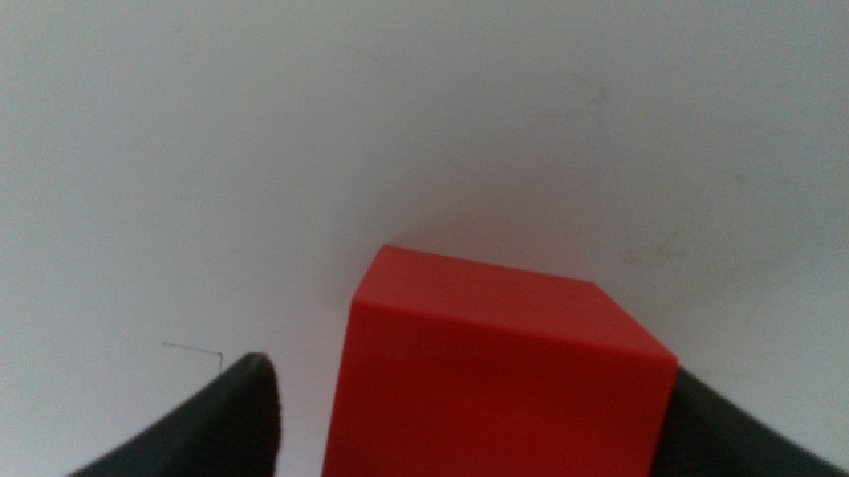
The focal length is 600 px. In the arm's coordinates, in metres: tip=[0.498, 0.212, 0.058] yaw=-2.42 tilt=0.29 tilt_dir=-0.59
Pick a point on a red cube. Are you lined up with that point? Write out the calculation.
Red cube: pixel (491, 358)
Going straight down, the gripper lands at: (458, 397)
Offset right in the image ~ 0.006 m
Offset up in the image ~ 0.013 m
Image right, in the arm's axes = (cos(yaw), sin(yaw)) = (cos(-2.42), sin(-2.42)) = (-0.751, -0.661)
Image up, in the arm's axes = (-sin(yaw), cos(yaw)) = (0.661, -0.751)
Move = offset right * image right + offset up * image up = 0.006 * (-0.751, -0.661) + 0.013 * (0.661, -0.751) = (0.004, -0.014) m
Target = tip + move = (0.498, 0.212) + (0.004, -0.014) = (0.502, 0.198) m
Distance to move = sqrt(0.004**2 + (-0.014)**2) = 0.015 m
Lined up (within 0.02 m)? 0.015 < 0.02, so yes
